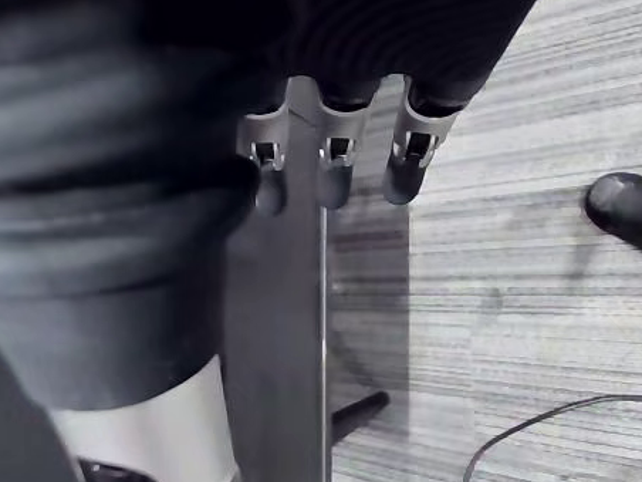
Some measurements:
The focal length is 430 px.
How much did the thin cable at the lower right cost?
The photo can't show what the cable cost.

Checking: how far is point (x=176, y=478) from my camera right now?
about 7.0 centimeters

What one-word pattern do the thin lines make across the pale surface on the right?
Stripes

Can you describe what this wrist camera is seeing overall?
Dark robotic fingers with silvery joints reach in from the top, and a large blurry black and white part fills the left side. Behind them are a dark grey flat surface and a pale grey streaked floor. A thin dark cable curves across the lower right, and a rounded black object pokes in at the right edge.

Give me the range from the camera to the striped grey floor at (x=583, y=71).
about 50.6 centimeters

